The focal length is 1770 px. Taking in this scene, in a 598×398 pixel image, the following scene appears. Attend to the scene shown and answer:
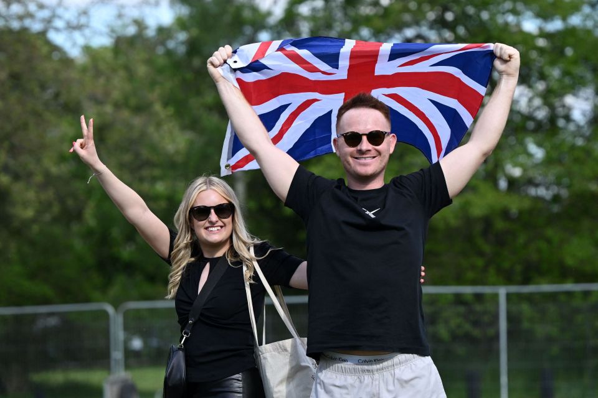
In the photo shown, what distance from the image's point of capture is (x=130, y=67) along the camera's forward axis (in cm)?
3806

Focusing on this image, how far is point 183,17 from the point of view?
169ft

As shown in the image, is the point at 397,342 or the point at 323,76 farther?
the point at 323,76

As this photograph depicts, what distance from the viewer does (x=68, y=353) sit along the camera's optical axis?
23734 millimetres

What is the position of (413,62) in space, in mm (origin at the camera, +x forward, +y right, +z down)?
(8375, 543, -647)

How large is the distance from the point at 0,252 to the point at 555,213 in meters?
13.0

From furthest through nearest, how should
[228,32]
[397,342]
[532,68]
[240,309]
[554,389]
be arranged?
[228,32]
[532,68]
[554,389]
[240,309]
[397,342]

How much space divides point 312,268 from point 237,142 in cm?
247

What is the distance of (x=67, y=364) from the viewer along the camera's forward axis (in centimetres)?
2373

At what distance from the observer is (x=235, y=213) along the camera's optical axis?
28.4 ft

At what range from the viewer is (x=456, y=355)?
23.0 metres

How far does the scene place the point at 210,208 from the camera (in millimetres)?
8477

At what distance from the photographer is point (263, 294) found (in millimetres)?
8477

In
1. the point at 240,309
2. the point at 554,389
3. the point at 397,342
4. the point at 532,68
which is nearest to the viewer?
the point at 397,342

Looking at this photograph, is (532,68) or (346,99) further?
(532,68)

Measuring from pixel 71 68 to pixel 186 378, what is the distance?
977 inches

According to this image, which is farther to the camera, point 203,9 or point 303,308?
point 203,9

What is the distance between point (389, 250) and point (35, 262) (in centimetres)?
3999

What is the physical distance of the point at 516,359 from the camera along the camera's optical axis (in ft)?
74.8

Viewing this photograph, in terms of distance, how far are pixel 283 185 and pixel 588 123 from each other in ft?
115

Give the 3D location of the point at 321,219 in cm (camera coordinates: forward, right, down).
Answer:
(654, 8, 7)

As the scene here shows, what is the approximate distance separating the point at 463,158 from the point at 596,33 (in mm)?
33546

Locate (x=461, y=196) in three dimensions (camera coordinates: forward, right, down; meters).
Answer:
(37.28, 3.43, -0.05)
